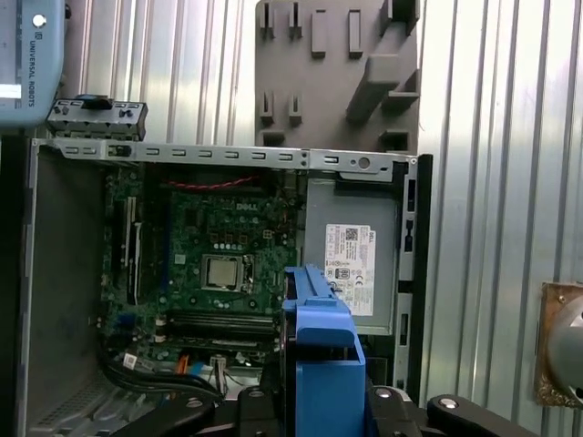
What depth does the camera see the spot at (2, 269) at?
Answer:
297mm
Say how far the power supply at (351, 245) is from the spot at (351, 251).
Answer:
5mm
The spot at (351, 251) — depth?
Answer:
309mm
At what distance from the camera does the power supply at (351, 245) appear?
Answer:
309mm
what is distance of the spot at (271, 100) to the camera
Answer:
445mm
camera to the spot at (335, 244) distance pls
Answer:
309mm
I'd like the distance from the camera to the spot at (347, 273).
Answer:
309mm
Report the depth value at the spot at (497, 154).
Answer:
465mm
